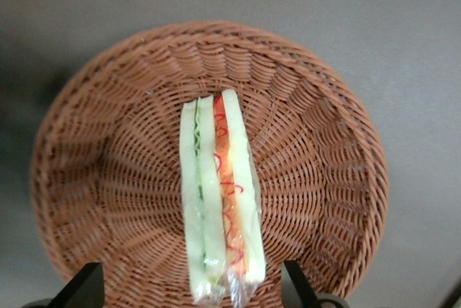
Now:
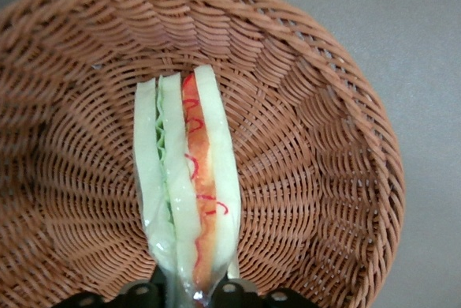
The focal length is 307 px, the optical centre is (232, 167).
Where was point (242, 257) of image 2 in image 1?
[265, 236]
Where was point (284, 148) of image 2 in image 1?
[294, 146]
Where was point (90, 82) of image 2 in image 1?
[144, 104]
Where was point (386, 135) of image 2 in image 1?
[370, 131]
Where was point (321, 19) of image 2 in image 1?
[316, 48]
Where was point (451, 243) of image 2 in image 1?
[434, 218]
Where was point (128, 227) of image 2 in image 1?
[173, 217]
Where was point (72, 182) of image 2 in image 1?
[129, 182]
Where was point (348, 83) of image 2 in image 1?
[339, 95]
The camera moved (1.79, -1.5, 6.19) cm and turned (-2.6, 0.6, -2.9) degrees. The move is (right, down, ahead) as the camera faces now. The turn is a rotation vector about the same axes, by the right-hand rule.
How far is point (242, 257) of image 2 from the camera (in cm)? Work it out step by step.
Match in image 1: (265, 236)
Lens distortion: small
With the camera's turn undone = (265, 236) rotated by (2.6, -0.6, 2.9) degrees = (258, 223)
Parallax in y = 223 - 257 = -34 px
Pixels from centre = 223 - 167 = 56 px
Depth = (focal length · move down - pixels from centre · move ahead) / parallax = (307 · (-1.5) - 56 · 6.19) / (-34) = (-460.5 - 346.64) / (-34) = -807.14 / (-34) = 23.7 cm
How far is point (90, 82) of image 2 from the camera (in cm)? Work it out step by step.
Match in image 1: (144, 104)
Lens distortion: small
With the camera's turn undone = (144, 104) rotated by (2.6, -0.6, 2.9) degrees = (143, 85)
Parallax in x = 143 - 90 = 53 px
Pixels from centre = 143 - 232 = -89 px
Depth = (focal length · move right - pixels from centre · move ahead) / parallax = (307 · 1.79 - (-89) · 6.19) / 53 = (549.53 - (-550.91)) / 53 = 1100.44 / 53 = 20.8 cm
